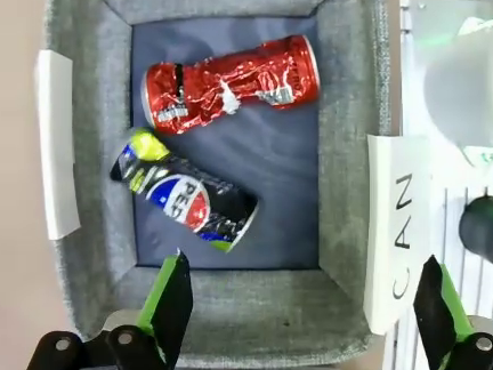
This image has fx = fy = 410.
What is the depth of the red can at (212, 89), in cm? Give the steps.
Real span ≈ 12.7 cm
Edge pixels: (144, 103), (316, 68)
Span in the image = sqrt((316 - 144)^2 + (103 - 68)^2) = 176 px
Depth = focal length * real span / span in the image = 410 * 12.7 / 176 = 29.6 cm
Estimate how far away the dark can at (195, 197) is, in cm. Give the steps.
Real span ≈ 10.9 cm
Edge pixels: (121, 151), (247, 229)
Span in the image = sqrt((247 - 121)^2 + (229 - 151)^2) = 148 px
Depth = focal length * real span / span in the image = 410 * 10.9 / 148 = 30.2 cm
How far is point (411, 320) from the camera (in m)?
0.519
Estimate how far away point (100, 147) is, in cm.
32.1
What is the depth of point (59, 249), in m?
0.251
